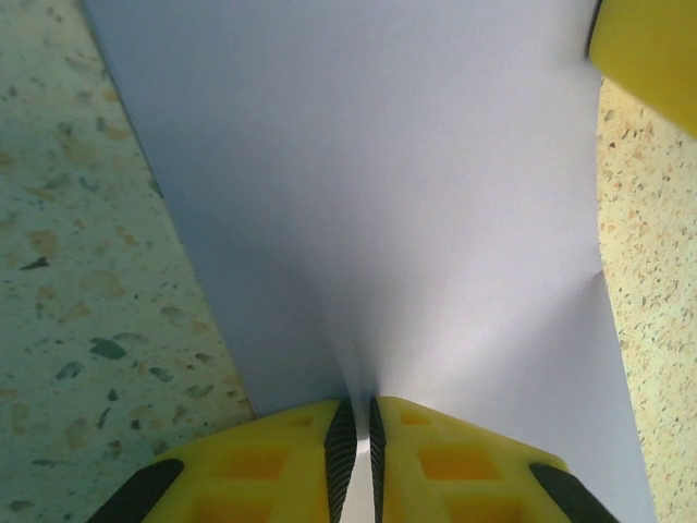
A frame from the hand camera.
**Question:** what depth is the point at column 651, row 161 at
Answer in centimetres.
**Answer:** 12.1 cm

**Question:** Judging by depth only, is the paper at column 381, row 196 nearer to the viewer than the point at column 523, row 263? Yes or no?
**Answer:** Yes

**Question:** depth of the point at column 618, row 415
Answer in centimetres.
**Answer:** 15.3 cm

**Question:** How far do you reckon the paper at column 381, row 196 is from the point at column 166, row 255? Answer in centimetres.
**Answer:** 4.0 cm

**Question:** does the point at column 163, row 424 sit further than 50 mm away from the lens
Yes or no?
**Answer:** Yes

